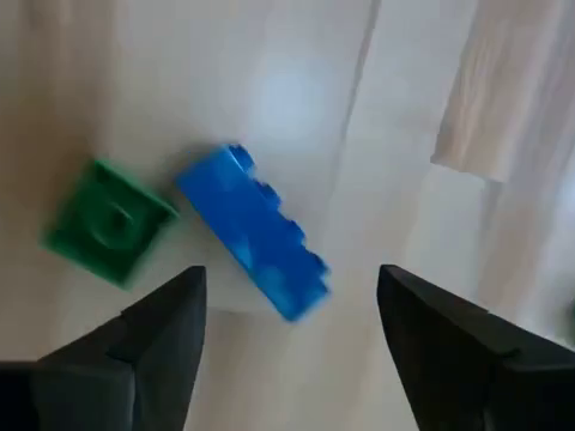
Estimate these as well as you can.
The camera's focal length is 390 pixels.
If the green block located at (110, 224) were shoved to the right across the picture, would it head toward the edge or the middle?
the middle
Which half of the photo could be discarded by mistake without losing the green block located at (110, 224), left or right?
right
